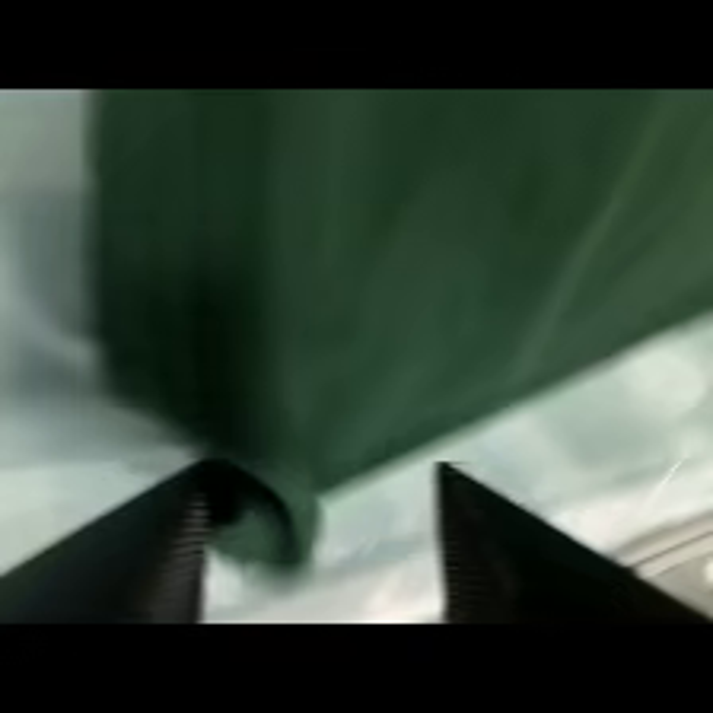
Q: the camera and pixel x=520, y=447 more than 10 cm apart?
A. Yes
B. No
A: A. Yes
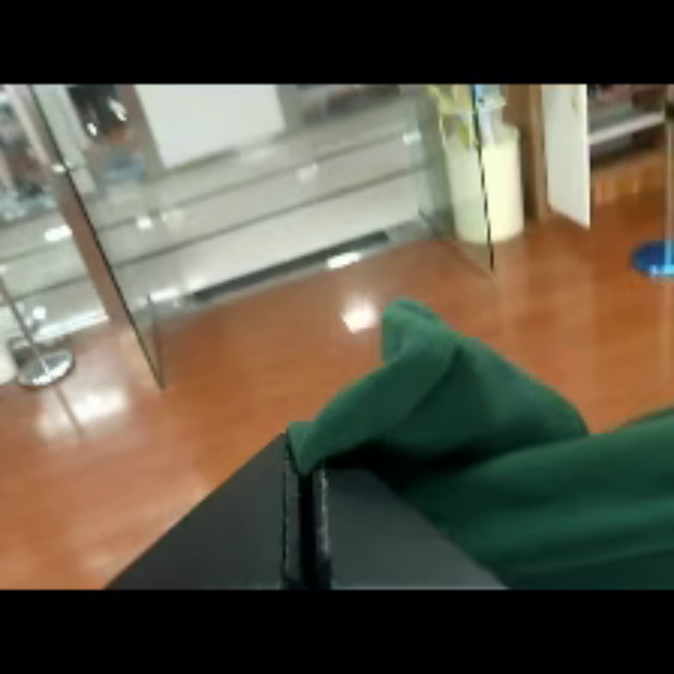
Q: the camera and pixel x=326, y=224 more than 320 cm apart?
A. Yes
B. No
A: B. No
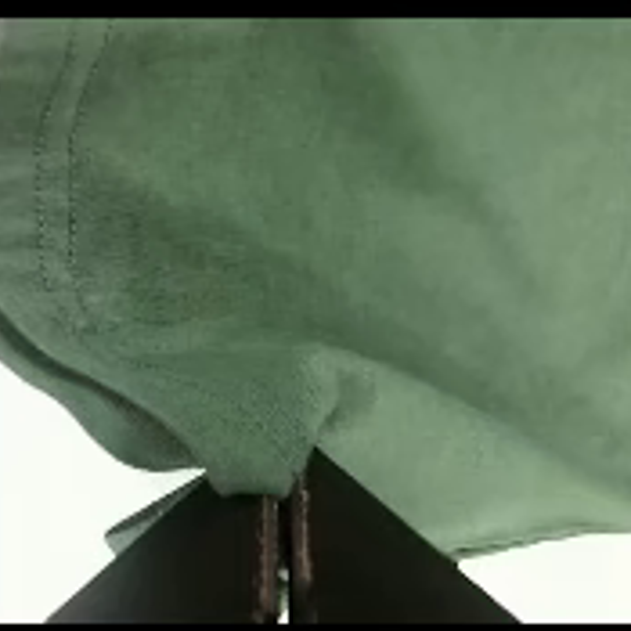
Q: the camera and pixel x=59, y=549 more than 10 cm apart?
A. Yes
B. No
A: A. Yes
